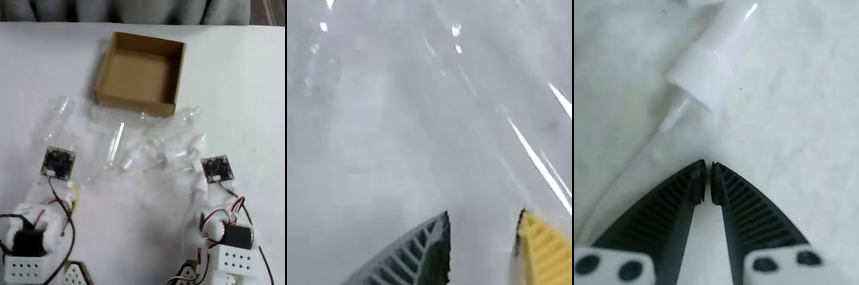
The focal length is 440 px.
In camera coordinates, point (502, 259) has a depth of 15.3 centimetres.
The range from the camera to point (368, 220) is 17.0 centimetres.
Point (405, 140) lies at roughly 17.7 centimetres from the camera.
